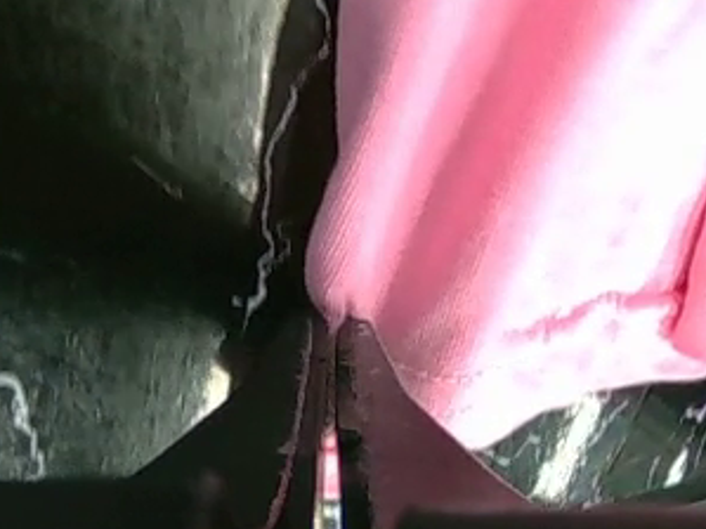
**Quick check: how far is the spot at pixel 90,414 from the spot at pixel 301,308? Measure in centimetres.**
3.6

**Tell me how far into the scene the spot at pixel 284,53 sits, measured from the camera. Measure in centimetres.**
12.4

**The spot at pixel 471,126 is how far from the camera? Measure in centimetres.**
13.8

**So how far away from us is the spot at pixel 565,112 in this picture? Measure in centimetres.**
14.0

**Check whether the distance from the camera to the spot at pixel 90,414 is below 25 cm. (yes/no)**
yes

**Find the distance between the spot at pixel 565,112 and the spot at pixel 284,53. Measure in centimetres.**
4.5

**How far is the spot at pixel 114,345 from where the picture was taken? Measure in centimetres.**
13.6

